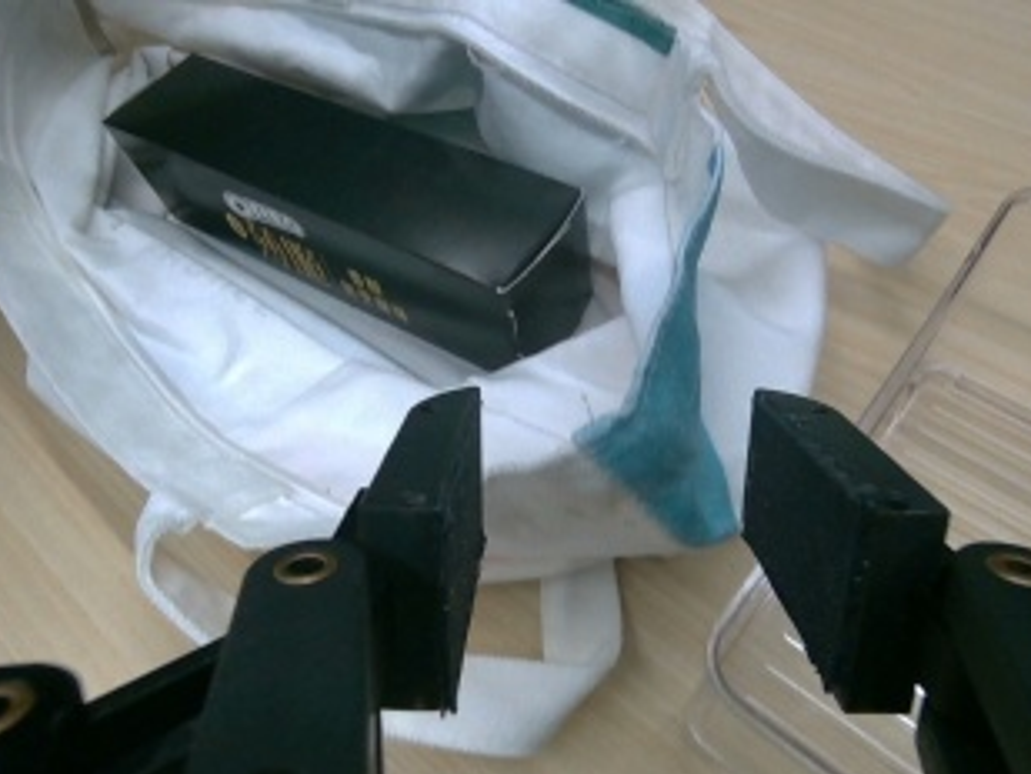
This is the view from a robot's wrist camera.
What's the camera depth reading for the box located at (428, 231) in millimetres? Answer: 226 mm.
Planning a pinch grasp: is the box located at (428, 231) narrower than the 90 mm finger gap? Reply YES or NO. Answer: YES.
how long the box located at (428, 231) is in millimetres? Answer: 194 mm.
Tell me the distance from the camera to the bag located at (238, 392). Report lengths in millimetres. Answer: 245 mm.
Give me the direct distance from the box located at (428, 231) to the bag located at (238, 392). Report lengths in millimetres. Answer: 86 mm.
